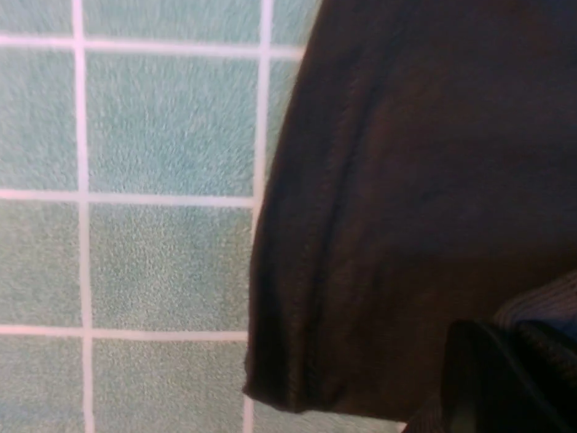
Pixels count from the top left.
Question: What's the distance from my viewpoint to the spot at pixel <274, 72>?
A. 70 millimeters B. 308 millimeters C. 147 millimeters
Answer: C. 147 millimeters

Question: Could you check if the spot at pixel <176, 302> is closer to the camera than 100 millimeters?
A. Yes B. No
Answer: B. No

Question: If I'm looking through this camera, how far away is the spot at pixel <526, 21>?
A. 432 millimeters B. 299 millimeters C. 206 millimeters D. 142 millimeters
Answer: D. 142 millimeters

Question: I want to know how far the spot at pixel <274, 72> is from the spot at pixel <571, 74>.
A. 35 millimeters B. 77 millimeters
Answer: B. 77 millimeters

